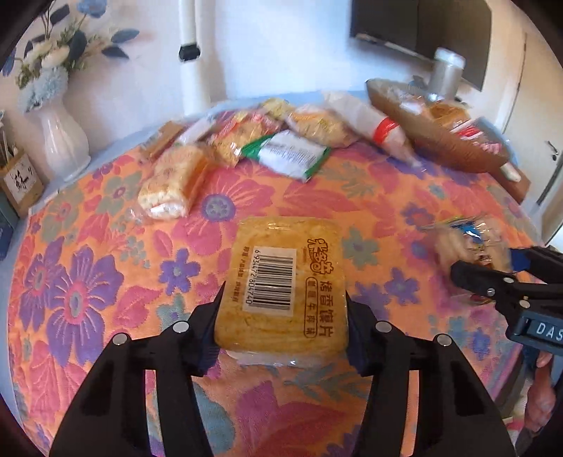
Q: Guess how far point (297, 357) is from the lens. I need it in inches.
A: 3.2 inches.
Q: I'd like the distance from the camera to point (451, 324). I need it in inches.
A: 4.5 inches.
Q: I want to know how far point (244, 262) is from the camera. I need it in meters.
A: 0.102 meters.
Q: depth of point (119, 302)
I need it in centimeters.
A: 12.3 centimeters.
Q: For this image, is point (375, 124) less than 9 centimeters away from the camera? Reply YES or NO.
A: NO.
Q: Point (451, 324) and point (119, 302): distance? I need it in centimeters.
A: 24.6 centimeters.
